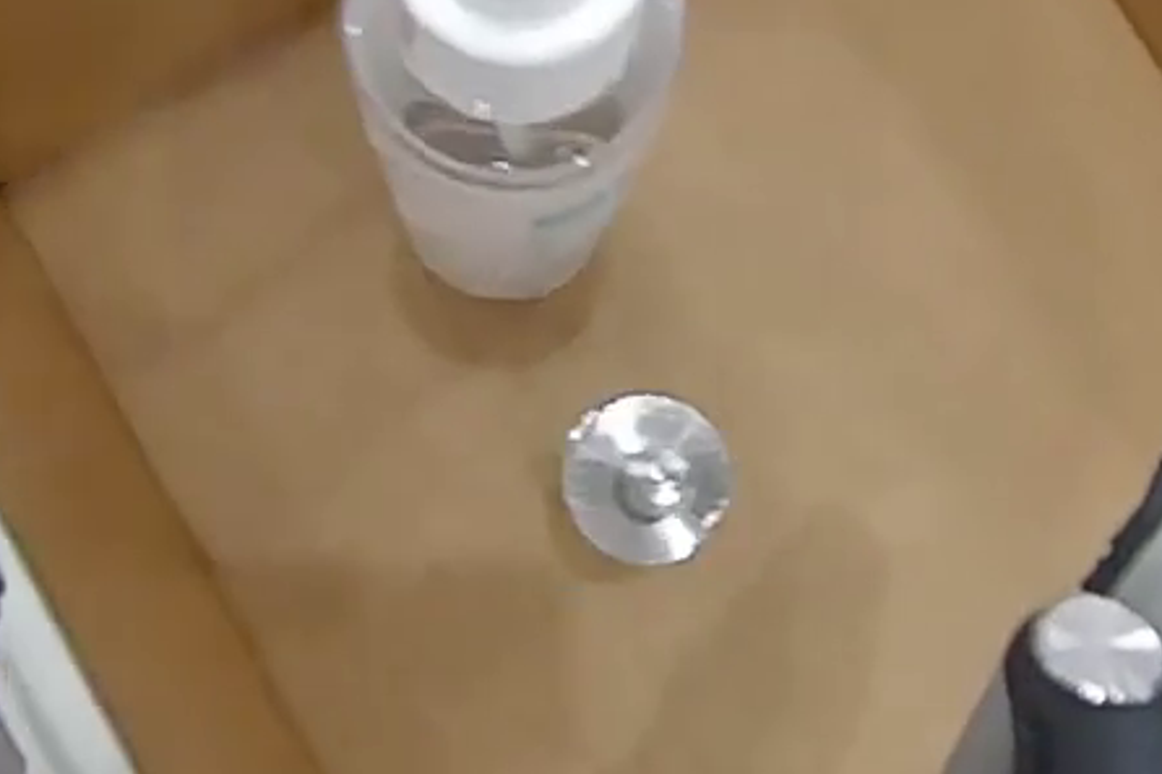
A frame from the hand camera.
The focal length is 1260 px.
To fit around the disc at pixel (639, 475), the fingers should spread 3 cm.
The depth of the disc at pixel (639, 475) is 22 cm.
